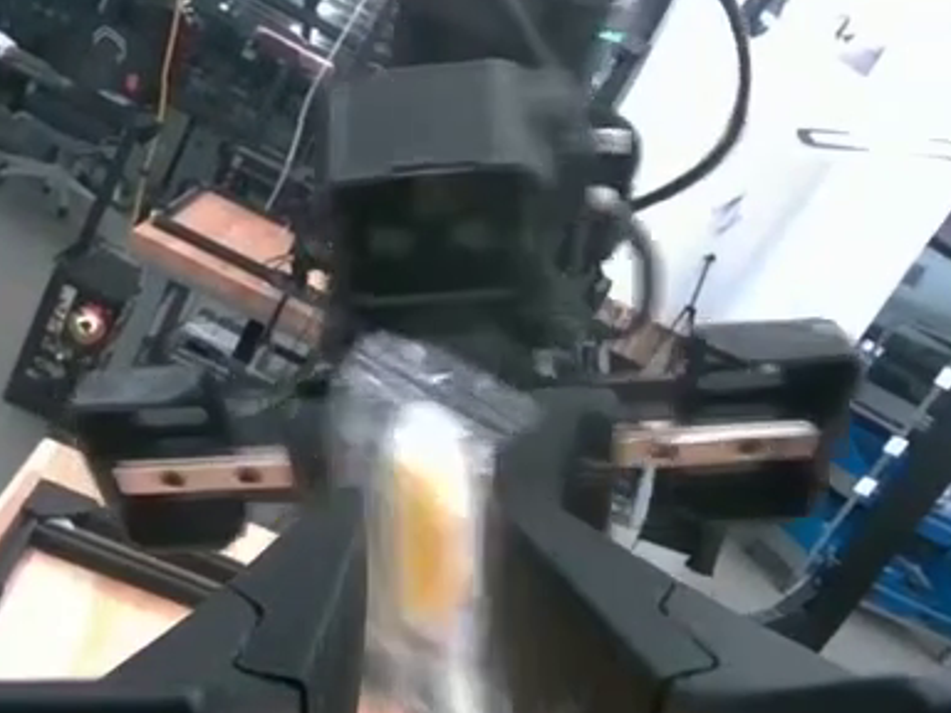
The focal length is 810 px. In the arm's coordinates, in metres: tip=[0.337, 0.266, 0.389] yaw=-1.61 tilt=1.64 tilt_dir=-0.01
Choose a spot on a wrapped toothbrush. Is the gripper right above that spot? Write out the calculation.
Wrapped toothbrush: at (429, 545)
Going straight down, the gripper lands at: (433, 516)
Gap right in the picture: about 0.000 m
Gap up in the picture: about -0.005 m
Picture right, in the arm's axes = (cos(yaw), sin(yaw)) = (cos(-1.61), sin(-1.61)) = (-0.039, -0.999)
Picture up, in the arm's axes = (-sin(yaw), cos(yaw)) = (0.999, -0.039)
Move = gap right * picture right + gap up * picture up = 0.000 * (-0.039, -0.999) + (-0.005) * (0.999, -0.039) = (-0.005, 0.000) m
Target = tip + move = (0.337, 0.266) + (-0.005, 0.000) = (0.332, 0.266) m
Distance to move = sqrt((-0.005)^2 + 0.000^2) = 0.005 m
Lined up (within 0.02 m)? 0.005 < 0.02, so yes
